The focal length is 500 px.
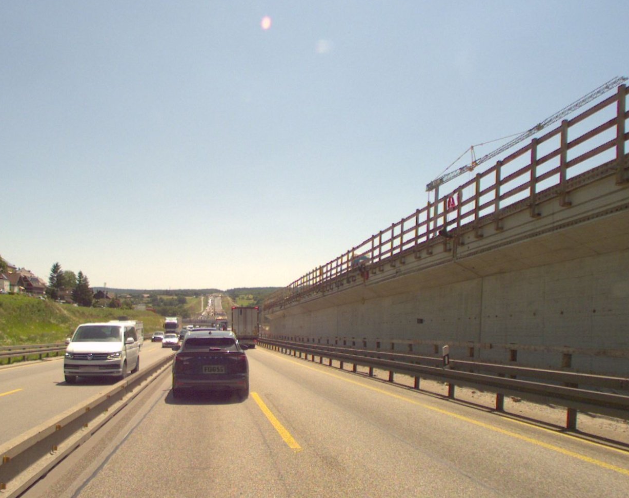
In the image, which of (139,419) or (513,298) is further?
(513,298)

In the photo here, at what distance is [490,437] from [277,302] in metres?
55.5

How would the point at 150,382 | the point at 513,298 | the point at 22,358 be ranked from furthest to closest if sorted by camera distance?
the point at 22,358 > the point at 513,298 > the point at 150,382

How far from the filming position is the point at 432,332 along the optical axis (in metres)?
22.3

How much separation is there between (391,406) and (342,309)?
2660 cm

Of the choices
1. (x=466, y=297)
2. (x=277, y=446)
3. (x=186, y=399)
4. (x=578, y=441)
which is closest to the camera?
(x=277, y=446)

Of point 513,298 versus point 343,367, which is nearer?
point 513,298

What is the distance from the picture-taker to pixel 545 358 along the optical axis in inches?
608

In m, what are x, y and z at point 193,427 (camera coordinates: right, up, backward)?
(-1.95, -2.80, -7.49)

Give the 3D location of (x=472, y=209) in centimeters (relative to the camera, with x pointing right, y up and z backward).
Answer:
(472, 109, -1765)

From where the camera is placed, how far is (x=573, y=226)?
13359mm

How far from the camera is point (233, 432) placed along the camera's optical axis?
7200 mm

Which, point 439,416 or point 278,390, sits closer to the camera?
point 439,416

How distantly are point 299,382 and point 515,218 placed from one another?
7.49 meters

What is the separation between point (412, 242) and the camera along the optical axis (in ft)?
73.2

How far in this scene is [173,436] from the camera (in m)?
6.85

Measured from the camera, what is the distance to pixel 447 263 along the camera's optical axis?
63.5 feet

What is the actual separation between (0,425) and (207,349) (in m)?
4.47

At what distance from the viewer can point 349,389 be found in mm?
13423

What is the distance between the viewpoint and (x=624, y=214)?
12.1m

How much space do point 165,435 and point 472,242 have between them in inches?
520

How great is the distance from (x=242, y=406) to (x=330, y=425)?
2521mm

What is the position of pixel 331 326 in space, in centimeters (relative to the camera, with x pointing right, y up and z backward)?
(109, -606, -3970)
